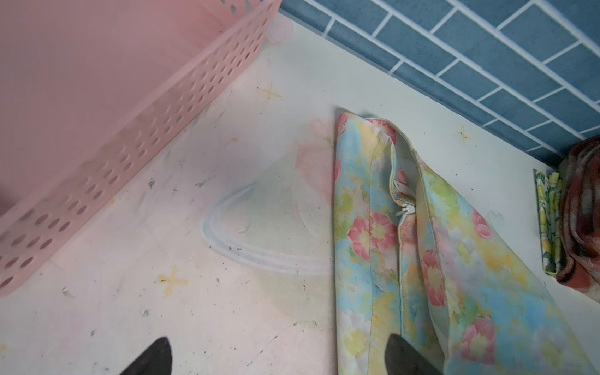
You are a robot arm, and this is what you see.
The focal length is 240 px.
Out of the pink perforated basket at <130, 161> and point <237, 117>, the one further from the camera is point <237, 117>.
Point <492, 40> appears at a camera distance of 36.0 centimeters.
Point <393, 67> appears at a camera distance of 41.1 centimeters.
Looking through the camera, point <472, 275> is about 26.4 centimeters away.
The depth of point <527, 282> is 28.2 centimeters.
The distance separating the pink perforated basket at <130, 161> and point <102, 262> is roughly 8.0 centimeters.
